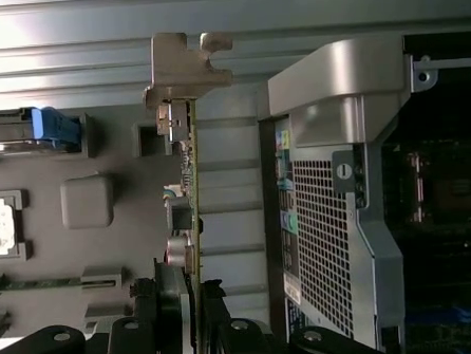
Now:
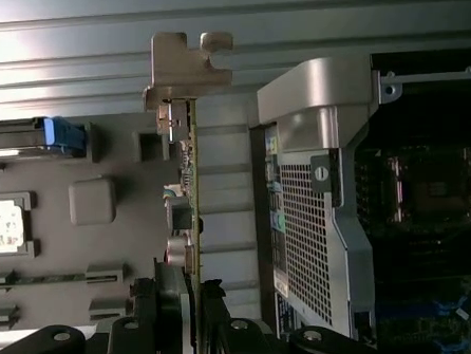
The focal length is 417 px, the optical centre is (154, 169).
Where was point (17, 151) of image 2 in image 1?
[3, 146]
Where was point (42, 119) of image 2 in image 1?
[30, 110]
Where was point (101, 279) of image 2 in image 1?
[98, 284]
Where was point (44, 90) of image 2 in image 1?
[38, 79]
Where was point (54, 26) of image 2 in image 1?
[49, 11]
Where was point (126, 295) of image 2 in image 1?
[125, 299]
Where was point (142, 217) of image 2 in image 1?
[142, 216]
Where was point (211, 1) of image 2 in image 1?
out of view
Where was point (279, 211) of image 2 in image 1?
[291, 211]
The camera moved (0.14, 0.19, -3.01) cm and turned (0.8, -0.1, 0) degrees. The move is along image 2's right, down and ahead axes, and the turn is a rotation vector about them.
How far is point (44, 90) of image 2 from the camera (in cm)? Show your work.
Same point in image 1: (38, 79)
Lens distortion: small
With the camera's turn undone = (38, 79) rotated by (-0.8, 0.1, 0) degrees = (39, 85)
Parallax in x = 39 - 44 = -5 px, too small to triangulate
Depth by eye ≈ 41.5 cm
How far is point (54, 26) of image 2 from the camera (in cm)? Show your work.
Same point in image 1: (49, 11)
Lens distortion: small
With the camera's turn undone = (49, 11) rotated by (-0.8, 0.1, 0) degrees = (50, 18)
Parallax in y = 18 - 26 = -8 px, too small to triangulate
Depth by eye ≈ 41.4 cm
